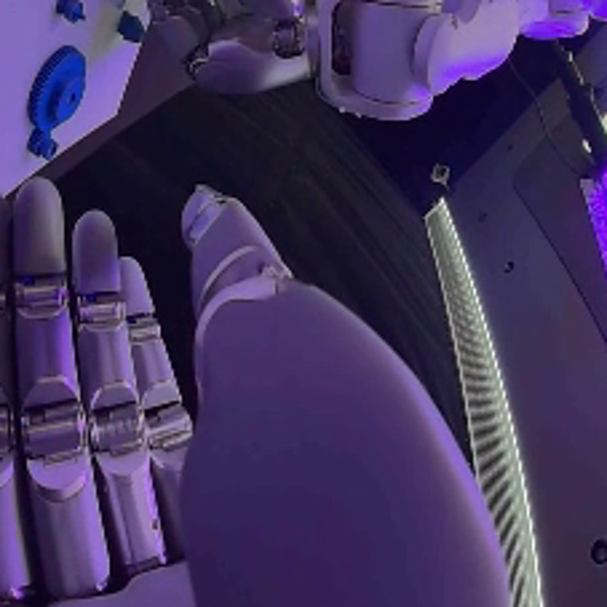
Out of the point at (413, 228) and the point at (554, 378), which one is the farther away?
the point at (413, 228)

If I'm looking through this camera, how far away is the point at (359, 284)?
151 cm

What's the distance between the point at (292, 233) and the point at (554, 378)?
122 cm

Of the point at (303, 169) and the point at (292, 233), which is a longer way from the camera?
the point at (303, 169)

how far away is the point at (247, 113) from the camera in this shot
155 cm

Can you tell if the point at (439, 381) is more than 200 cm away from the camera? Return a boolean.
false

How far are the point at (413, 228) and the point at (359, 284) from each other?
129 cm

